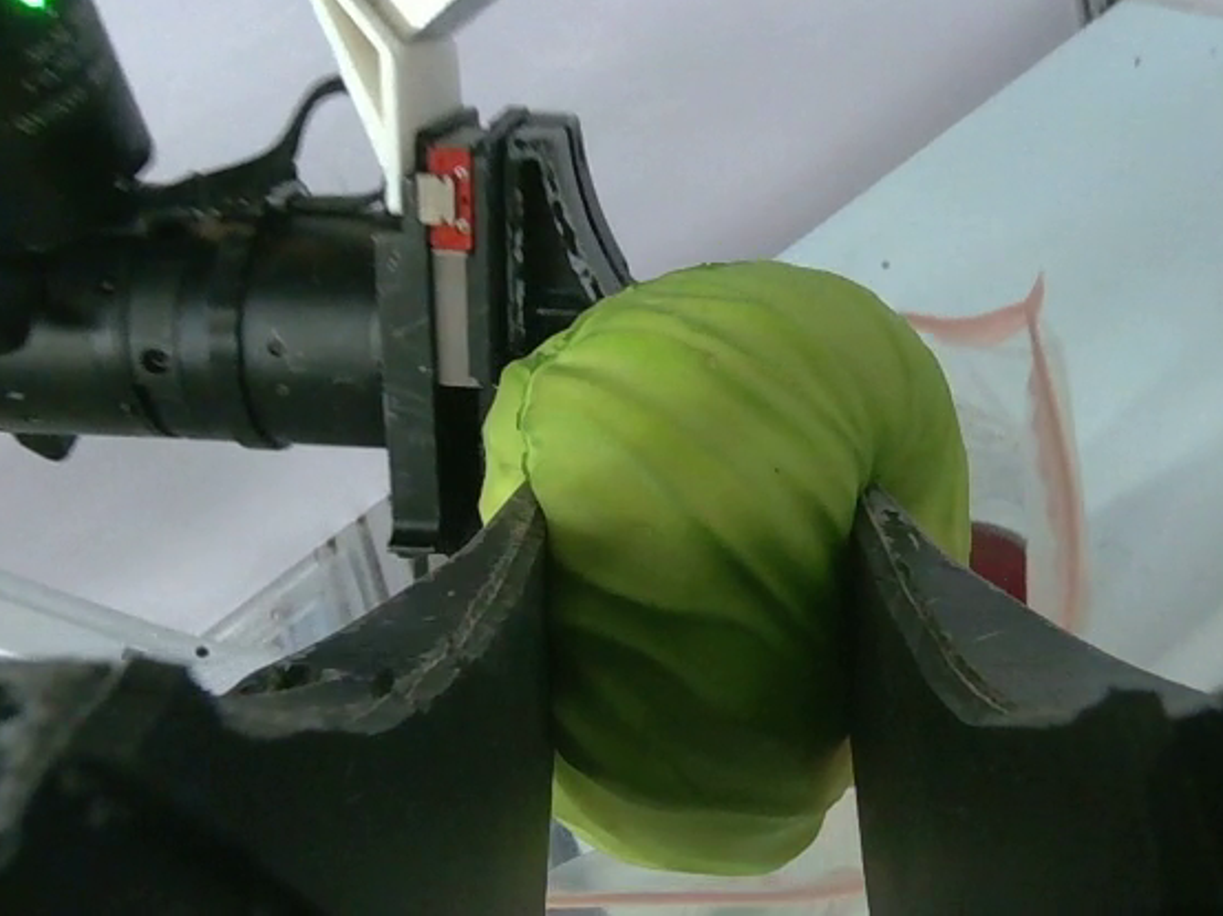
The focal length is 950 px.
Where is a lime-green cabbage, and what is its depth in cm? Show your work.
Position in the image: (700, 424)
Endpoints: (672, 275), (811, 839)
Apparent size = √((811 - 672)² + (839 - 275)²) = 581 px
True size ≈ 7.5 cm
Depth = focal length · true size / apparent size = 950 · 7.5 / 581 = 12.3 cm
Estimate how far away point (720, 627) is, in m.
0.112
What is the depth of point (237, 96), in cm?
58.5
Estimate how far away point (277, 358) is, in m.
0.201
